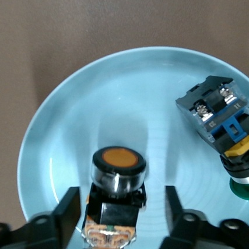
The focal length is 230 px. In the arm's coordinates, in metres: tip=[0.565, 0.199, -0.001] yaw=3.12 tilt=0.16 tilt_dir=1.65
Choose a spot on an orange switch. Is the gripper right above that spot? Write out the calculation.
Orange switch: at (115, 193)
Spot straight below the gripper: (123, 197)
Offset right in the picture ≈ -0.003 m
Offset up in the picture ≈ 0.015 m
Picture right, in the arm's axes = (cos(yaw), sin(yaw)) = (cos(3.12), sin(3.12)) = (-1.000, 0.022)
Picture up, in the arm's axes = (-sin(yaw), cos(yaw)) = (-0.022, -1.000)
Move = offset right × picture right + offset up × picture up = -0.003 × (-1.000, 0.022) + 0.015 × (-0.022, -1.000) = (0.003, -0.015) m
Target = tip + move = (0.565, 0.199) + (0.003, -0.015) = (0.568, 0.184) m
Length of the move = √(0.003² + (-0.015)²) = 0.015 m
Lined up (within 0.02 m)? 0.015 < 0.02, so yes
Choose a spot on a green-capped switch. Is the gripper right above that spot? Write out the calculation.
Green-capped switch: at (231, 135)
Spot straight below the gripper: (123, 197)
Offset right in the picture ≈ 0.065 m
Offset up in the picture ≈ 0.055 m
Picture right, in the arm's axes = (cos(yaw), sin(yaw)) = (cos(3.12), sin(3.12)) = (-1.000, 0.022)
Picture up, in the arm's axes = (-sin(yaw), cos(yaw)) = (-0.022, -1.000)
Move = offset right × picture right + offset up × picture up = 0.065 × (-1.000, 0.022) + 0.055 × (-0.022, -1.000) = (-0.066, -0.054) m
Target = tip + move = (0.565, 0.199) + (-0.066, -0.054) = (0.499, 0.145) m
Length of the move = √((-0.066)² + (-0.054)²) = 0.085 m
Lined up (within 0.02 m)? 0.085 ≥ 0.02, so no
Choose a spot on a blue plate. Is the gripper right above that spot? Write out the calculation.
Blue plate: at (141, 109)
Spot straight below the gripper: (123, 197)
Offset right in the picture ≈ 0.015 m
Offset up in the picture ≈ 0.062 m
Picture right, in the arm's axes = (cos(yaw), sin(yaw)) = (cos(3.12), sin(3.12)) = (-1.000, 0.022)
Picture up, in the arm's axes = (-sin(yaw), cos(yaw)) = (-0.022, -1.000)
Move = offset right × picture right + offset up × picture up = 0.015 × (-1.000, 0.022) + 0.062 × (-0.022, -1.000) = (-0.016, -0.062) m
Target = tip + move = (0.565, 0.199) + (-0.016, -0.062) = (0.549, 0.137) m
Length of the move = √((-0.016)² + (-0.062)²) = 0.064 m
Lined up (within 0.02 m)? 0.064 ≥ 0.02, so no
